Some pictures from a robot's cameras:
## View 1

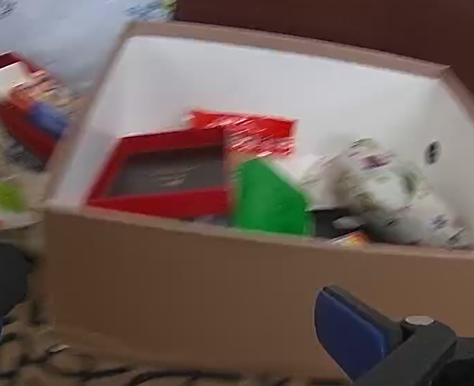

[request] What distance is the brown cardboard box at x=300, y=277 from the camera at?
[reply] Around 0.247 metres.
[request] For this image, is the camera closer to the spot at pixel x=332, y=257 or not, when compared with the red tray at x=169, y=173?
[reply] Yep.
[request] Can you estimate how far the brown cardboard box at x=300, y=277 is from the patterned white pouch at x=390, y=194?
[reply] Around 0.140 metres.
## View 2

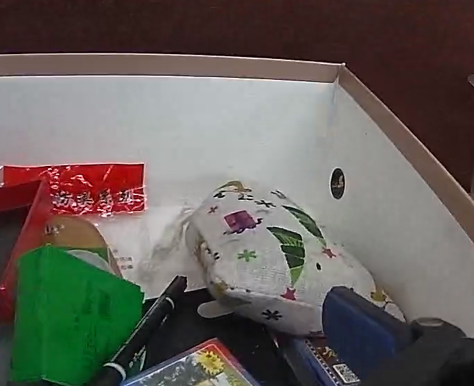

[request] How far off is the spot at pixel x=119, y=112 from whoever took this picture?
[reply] Around 0.337 metres.
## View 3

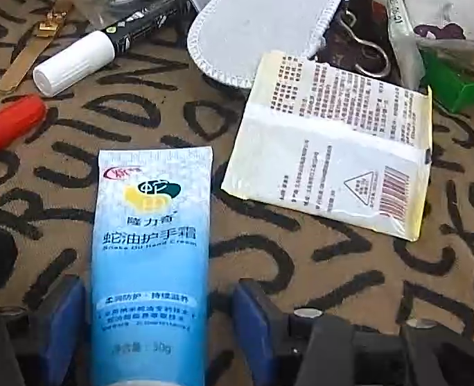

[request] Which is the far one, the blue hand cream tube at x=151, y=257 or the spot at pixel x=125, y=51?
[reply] The spot at pixel x=125, y=51.
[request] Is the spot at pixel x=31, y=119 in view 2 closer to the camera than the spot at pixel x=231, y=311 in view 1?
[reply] Nope.
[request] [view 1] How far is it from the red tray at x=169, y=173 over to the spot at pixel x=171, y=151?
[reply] Around 0.047 metres.
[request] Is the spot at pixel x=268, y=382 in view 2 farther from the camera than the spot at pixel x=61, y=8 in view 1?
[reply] Nope.
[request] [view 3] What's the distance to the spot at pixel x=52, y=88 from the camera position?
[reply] Around 0.229 metres.
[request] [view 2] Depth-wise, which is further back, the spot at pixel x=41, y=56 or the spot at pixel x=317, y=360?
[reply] The spot at pixel x=41, y=56.
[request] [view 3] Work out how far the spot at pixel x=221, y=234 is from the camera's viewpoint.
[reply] Around 0.188 metres.
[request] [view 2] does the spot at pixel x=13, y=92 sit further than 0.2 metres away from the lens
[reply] Yep.
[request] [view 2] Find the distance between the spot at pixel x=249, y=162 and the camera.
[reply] Around 0.376 metres.
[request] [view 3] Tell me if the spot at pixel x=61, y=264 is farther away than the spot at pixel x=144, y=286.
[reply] Yep.
